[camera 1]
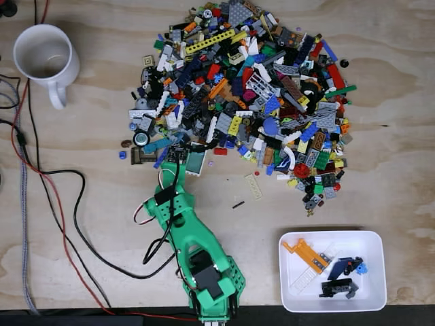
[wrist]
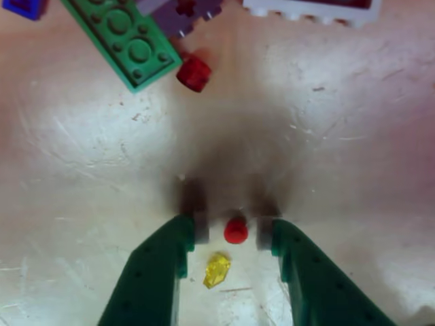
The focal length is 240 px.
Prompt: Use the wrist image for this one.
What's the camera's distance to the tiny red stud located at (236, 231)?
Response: Approximately 6.0 cm

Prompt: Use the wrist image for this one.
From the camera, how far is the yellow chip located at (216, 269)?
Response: Approximately 6.8 cm

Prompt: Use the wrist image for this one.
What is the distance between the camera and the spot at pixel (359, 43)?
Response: Approximately 4.7 cm

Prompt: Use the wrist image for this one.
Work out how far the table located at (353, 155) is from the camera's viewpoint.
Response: Approximately 5.6 cm

